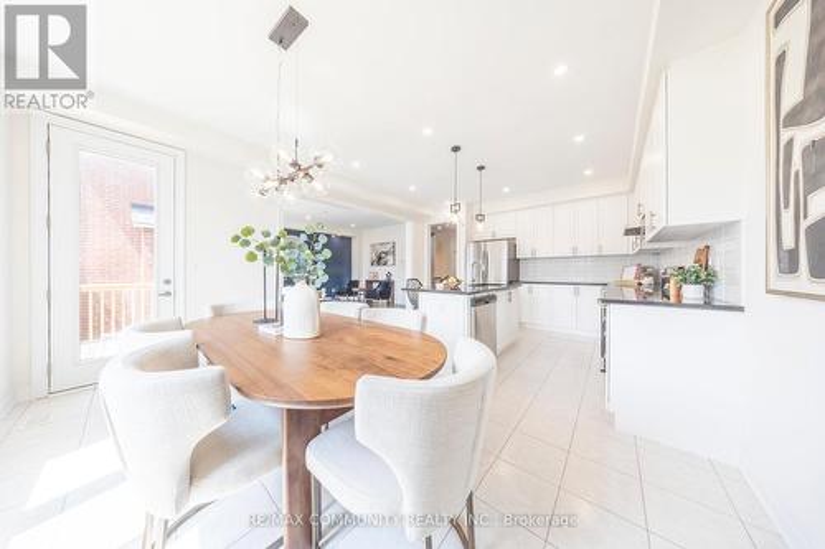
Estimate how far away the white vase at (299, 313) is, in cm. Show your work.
Opposite edges: (301, 280), (301, 339)
True span ≈ 31.7 cm
Apparent span = 339 − 280 = 59 px
Focal length ≈ 280 px
Depth = focal length × true span / apparent span = 280 × 31.7 / 59 = 150.4 cm
